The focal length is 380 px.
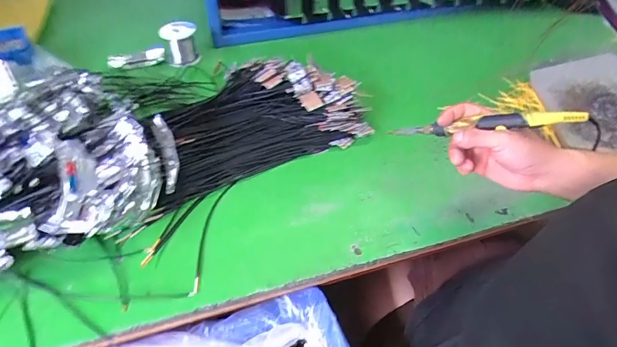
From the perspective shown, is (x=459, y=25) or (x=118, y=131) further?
(x=459, y=25)

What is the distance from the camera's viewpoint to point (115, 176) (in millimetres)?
452

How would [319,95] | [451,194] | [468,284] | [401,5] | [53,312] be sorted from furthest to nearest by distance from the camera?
[401,5]
[319,95]
[451,194]
[468,284]
[53,312]

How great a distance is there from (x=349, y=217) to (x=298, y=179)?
0.087 meters

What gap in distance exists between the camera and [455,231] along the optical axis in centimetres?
46.2

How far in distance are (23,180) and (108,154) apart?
8.9 centimetres

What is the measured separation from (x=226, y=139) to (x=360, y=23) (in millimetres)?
443

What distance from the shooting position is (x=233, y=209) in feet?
1.529

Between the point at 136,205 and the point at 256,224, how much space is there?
15.2cm

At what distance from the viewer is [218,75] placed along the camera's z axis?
72.1 cm

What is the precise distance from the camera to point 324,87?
1.915ft

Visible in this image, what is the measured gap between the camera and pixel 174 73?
702 millimetres

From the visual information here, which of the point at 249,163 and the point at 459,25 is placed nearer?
the point at 249,163

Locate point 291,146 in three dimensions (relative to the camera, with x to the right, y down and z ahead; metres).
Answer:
(-0.025, -0.039, 0.546)

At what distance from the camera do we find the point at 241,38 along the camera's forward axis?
0.785 metres

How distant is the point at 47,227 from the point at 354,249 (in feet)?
1.119

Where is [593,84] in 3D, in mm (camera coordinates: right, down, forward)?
(485, -151, 641)

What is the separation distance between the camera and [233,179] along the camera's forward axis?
51.7 centimetres

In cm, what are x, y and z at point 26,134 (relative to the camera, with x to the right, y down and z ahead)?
(-31.9, -4.4, 42.5)

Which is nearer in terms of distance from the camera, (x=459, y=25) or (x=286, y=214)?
(x=286, y=214)

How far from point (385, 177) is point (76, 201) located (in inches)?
14.69

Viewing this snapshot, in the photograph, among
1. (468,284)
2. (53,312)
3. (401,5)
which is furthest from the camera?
(401,5)

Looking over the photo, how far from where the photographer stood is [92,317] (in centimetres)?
38.5
